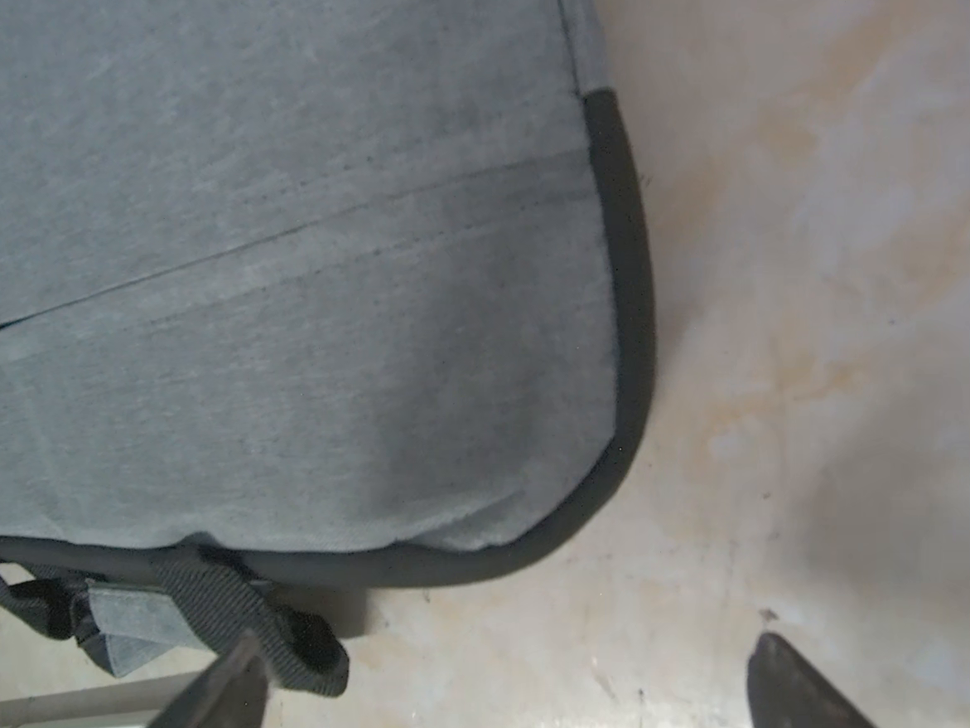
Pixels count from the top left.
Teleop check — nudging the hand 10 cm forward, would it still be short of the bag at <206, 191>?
nope
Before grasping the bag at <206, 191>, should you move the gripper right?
nope
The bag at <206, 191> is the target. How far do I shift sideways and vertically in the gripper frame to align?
7.0 cm left and 5.5 cm up
